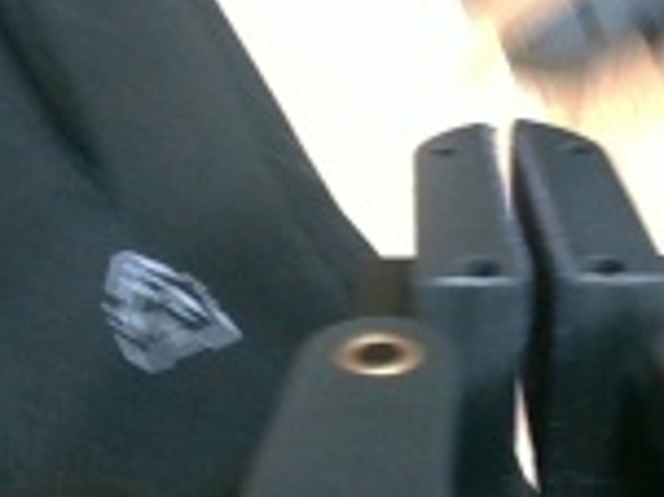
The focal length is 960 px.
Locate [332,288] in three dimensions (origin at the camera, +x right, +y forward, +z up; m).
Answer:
(0.000, 0.165, -0.007)

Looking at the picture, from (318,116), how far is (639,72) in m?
0.078

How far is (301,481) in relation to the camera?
0.209ft

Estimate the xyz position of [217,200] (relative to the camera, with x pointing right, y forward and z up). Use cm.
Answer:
(-1.9, 17.1, 0.9)

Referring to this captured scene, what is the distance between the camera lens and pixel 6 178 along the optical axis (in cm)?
17.2

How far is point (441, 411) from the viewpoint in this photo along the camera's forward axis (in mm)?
70

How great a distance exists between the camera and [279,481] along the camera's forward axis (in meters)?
0.064

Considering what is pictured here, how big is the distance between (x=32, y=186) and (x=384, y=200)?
0.201 feet

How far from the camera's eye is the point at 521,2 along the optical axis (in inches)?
8.00

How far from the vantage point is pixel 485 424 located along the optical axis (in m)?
0.086

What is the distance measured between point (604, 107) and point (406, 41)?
0.045 metres

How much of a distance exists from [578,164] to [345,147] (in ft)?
0.242

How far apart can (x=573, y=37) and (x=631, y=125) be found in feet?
0.231

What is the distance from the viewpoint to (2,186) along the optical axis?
0.171 meters

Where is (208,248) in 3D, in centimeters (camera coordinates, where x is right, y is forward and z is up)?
(-2.1, 17.0, 0.0)

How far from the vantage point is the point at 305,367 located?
0.076 meters

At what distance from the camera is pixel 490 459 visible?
87mm
